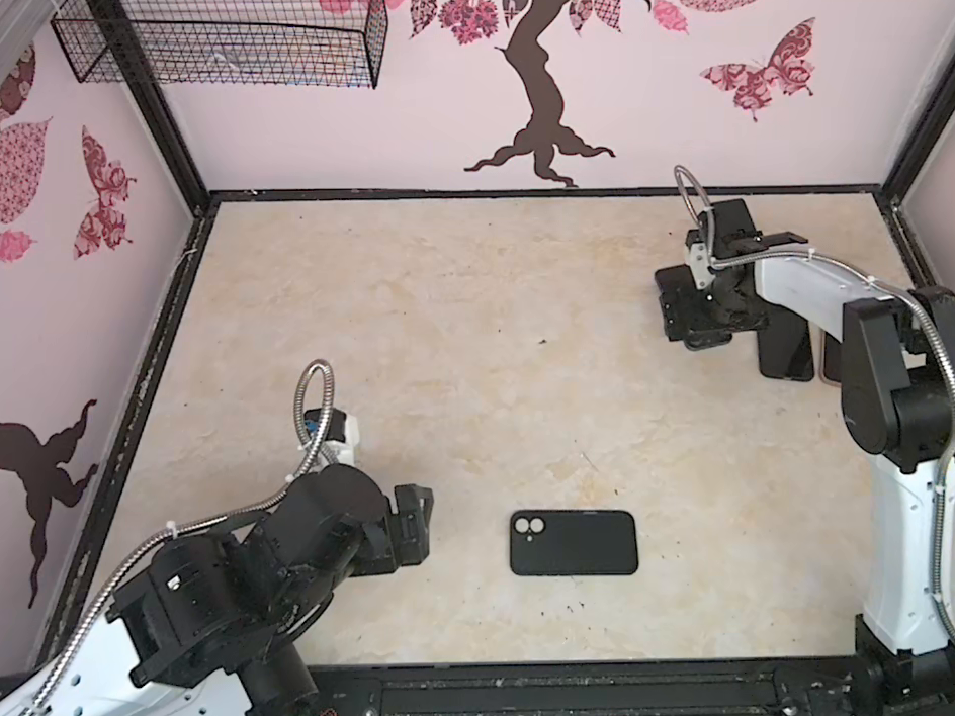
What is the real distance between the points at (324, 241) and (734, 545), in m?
0.746
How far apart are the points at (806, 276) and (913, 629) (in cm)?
32.1
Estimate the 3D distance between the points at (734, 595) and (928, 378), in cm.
37.8
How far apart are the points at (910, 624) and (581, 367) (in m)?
0.491
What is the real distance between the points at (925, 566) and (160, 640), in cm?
59.4
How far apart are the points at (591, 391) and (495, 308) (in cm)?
19.2
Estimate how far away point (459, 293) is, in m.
1.109
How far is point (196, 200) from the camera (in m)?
1.229
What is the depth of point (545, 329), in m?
1.063
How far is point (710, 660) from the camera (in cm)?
79.1
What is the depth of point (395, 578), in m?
0.848
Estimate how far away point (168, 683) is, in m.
0.473
